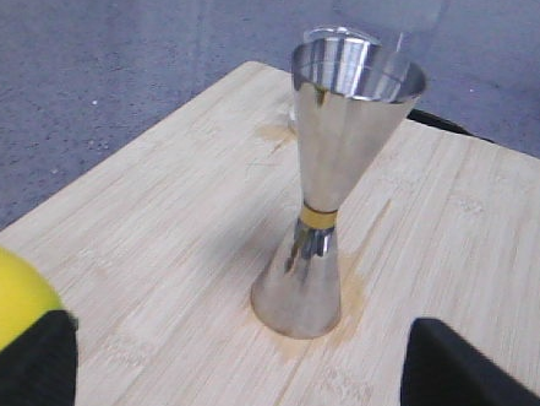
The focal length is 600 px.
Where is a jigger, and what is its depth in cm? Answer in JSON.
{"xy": [352, 115], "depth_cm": 19.8}
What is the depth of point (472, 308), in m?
0.28
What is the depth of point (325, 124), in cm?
20.4
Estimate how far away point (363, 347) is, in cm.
25.4
